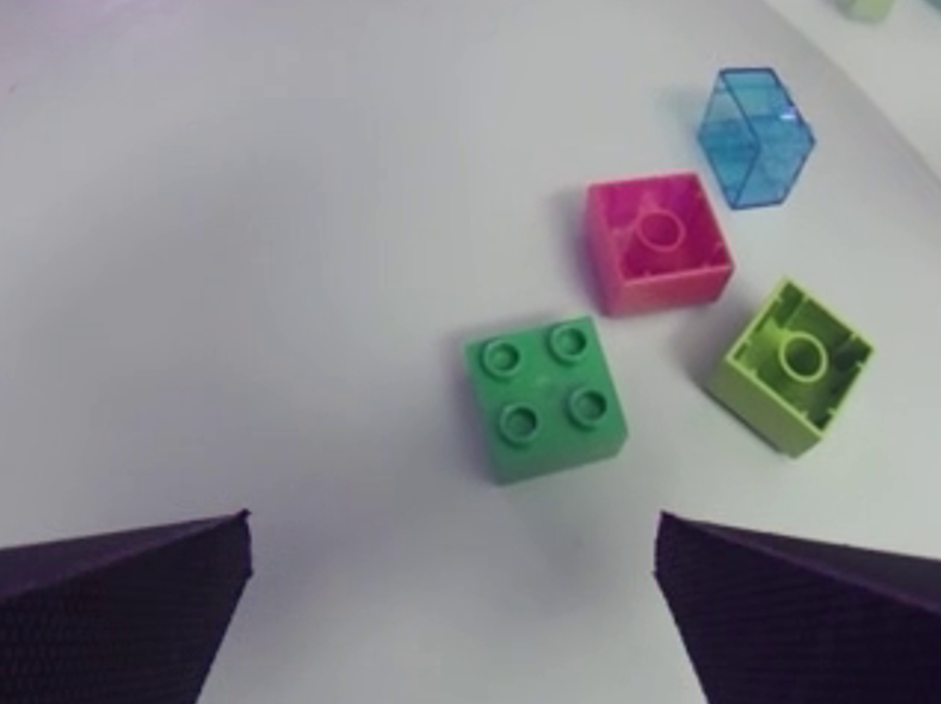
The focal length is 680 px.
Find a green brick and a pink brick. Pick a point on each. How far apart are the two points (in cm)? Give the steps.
Green brick: pixel (537, 368), depth ≈ 15.7 cm
Pink brick: pixel (655, 241), depth ≈ 17.5 cm
Gap in the image plane ≈ 4.9 cm
Depth gap = 17.5 - 15.7 = 1.8 cm
Distance = √(gap in the image plane² + depth gap²) = √(4.9² + 1.8²) = 5.2 cm
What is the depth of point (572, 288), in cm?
18.6
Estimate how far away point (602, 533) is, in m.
0.159
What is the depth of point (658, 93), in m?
0.215
